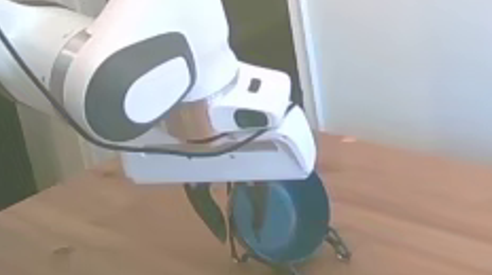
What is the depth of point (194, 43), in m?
0.741
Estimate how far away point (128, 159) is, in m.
0.852
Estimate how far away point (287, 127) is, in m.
0.797
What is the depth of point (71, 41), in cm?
69.9
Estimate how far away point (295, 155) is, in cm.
81.9
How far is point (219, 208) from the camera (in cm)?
90.5
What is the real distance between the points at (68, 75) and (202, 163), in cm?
20.8
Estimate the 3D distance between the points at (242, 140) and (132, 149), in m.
0.116
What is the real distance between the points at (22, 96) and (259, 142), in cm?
22.5
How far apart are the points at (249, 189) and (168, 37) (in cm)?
22.9
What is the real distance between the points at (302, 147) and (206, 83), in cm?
11.6
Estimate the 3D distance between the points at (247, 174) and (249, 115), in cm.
9.1
